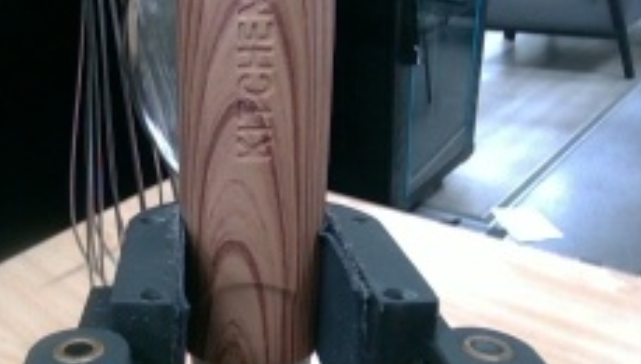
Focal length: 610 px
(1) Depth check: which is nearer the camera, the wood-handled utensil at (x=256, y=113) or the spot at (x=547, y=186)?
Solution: The wood-handled utensil at (x=256, y=113)
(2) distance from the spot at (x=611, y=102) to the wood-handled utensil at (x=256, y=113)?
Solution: 299 cm
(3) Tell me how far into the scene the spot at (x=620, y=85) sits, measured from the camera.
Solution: 300 cm
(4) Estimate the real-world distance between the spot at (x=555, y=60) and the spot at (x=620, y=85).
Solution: 48 cm
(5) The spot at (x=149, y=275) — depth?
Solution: 8 cm
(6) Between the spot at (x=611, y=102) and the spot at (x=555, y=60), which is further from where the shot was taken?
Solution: The spot at (x=555, y=60)
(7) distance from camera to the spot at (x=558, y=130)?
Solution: 257 cm
